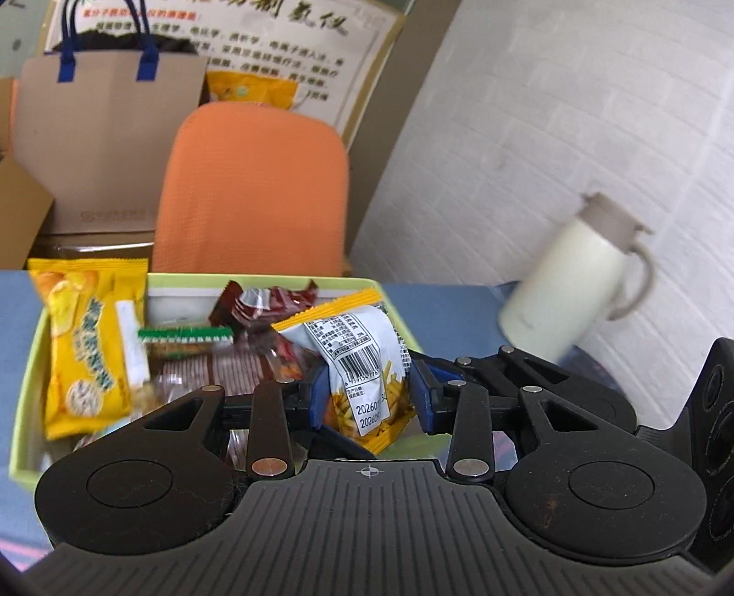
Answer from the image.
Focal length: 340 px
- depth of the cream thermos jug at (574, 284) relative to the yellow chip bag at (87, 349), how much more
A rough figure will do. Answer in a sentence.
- My estimate is 27 cm.
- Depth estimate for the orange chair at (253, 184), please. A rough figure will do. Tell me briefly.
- Depth: 58 cm.
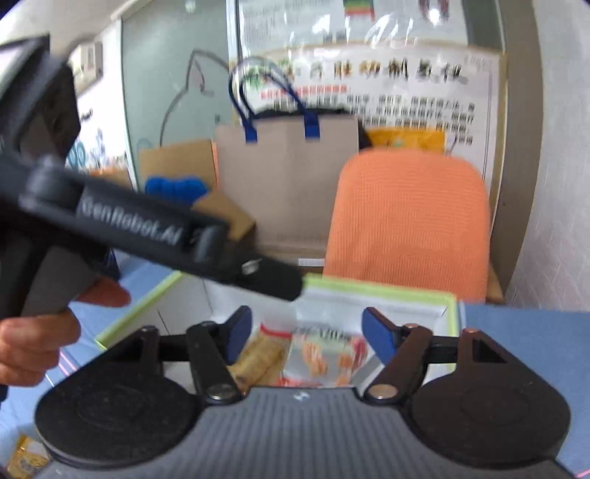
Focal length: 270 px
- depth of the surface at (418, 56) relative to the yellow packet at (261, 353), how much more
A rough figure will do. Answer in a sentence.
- My estimate is 41 cm.
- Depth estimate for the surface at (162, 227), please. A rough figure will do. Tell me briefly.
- Depth: 7 cm.
